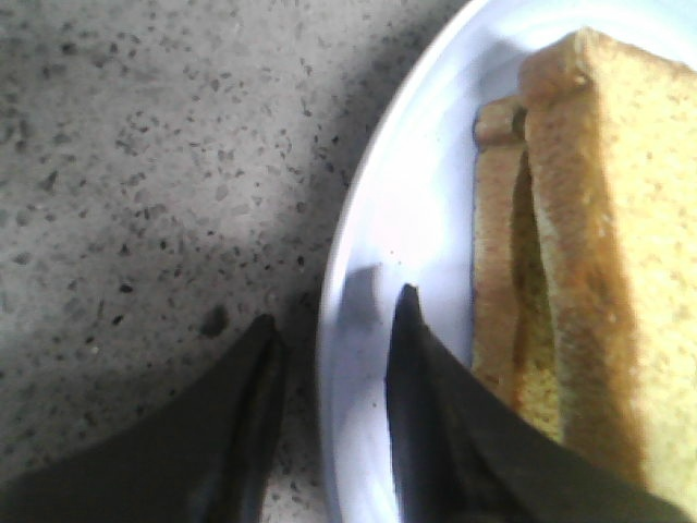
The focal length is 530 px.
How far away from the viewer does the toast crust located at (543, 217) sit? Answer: 4.9 inches, roughly.
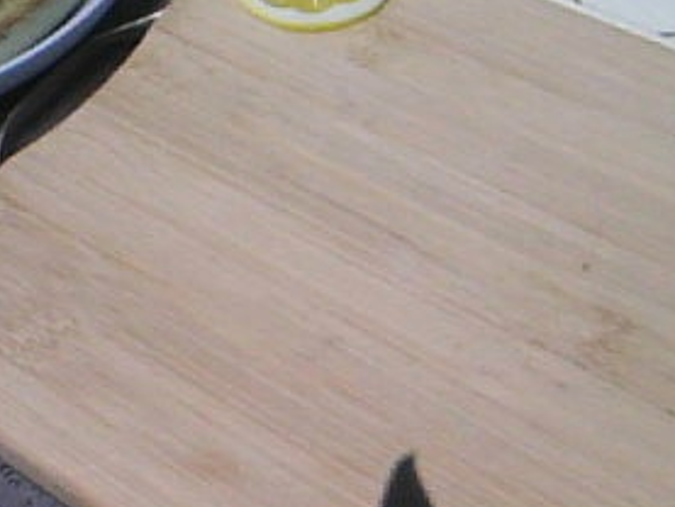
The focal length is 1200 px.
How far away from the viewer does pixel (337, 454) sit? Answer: 12.7 inches, roughly.
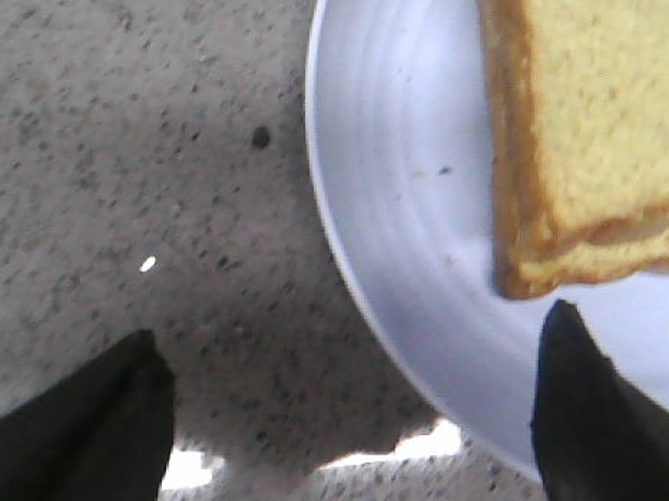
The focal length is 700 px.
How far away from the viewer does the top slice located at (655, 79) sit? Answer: 6.7 inches, roughly.
